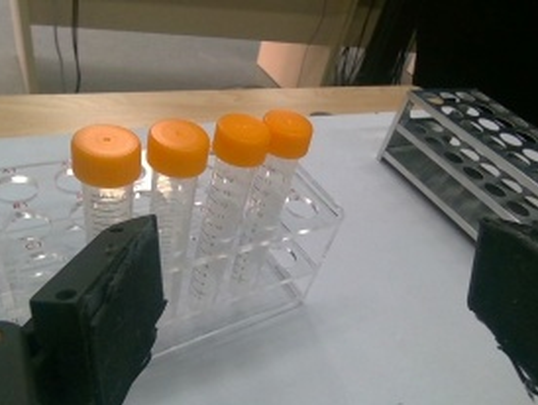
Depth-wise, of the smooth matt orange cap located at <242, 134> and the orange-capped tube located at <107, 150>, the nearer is the orange-capped tube.
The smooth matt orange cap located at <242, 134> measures 2.0 cm across.
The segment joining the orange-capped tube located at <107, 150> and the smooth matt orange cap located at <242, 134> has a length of 4.8 cm.
